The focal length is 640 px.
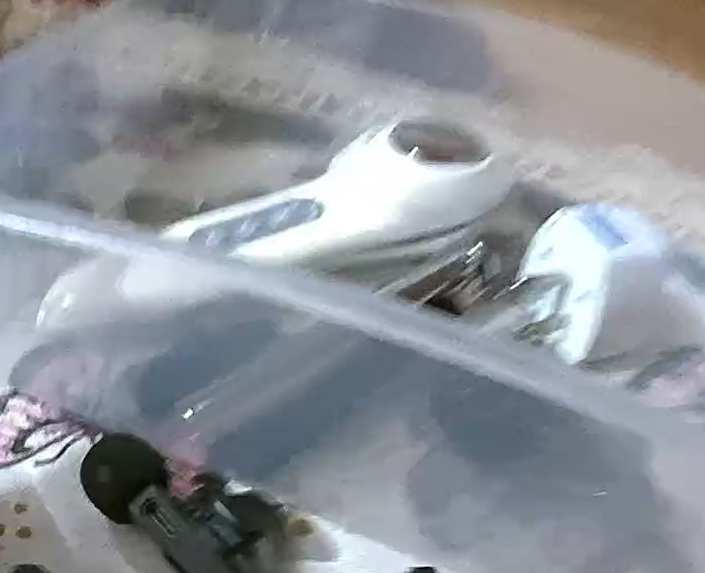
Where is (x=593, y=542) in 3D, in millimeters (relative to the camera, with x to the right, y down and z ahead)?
(46, 44, 105)

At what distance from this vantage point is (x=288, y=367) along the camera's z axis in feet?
0.344

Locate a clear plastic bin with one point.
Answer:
[445, 380]

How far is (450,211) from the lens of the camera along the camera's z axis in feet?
0.621

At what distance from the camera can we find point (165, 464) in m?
0.137

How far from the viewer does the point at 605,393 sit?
0.083m

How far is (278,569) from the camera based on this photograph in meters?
0.132

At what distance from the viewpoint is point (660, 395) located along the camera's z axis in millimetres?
179

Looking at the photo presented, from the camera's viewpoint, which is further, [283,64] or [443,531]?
[283,64]

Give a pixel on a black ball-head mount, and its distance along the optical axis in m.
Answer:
(182,529), 0.124 m

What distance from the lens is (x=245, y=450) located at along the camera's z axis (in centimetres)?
13.2

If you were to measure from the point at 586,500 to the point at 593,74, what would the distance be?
15.9cm

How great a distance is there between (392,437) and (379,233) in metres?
0.088

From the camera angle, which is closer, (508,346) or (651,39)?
(508,346)

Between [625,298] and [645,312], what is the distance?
1.4 centimetres

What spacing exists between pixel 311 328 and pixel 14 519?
97 millimetres

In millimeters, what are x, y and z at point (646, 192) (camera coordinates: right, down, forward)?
(123, -44, 245)

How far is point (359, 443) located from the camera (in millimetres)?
113

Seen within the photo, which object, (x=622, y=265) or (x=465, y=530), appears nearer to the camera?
(x=465, y=530)
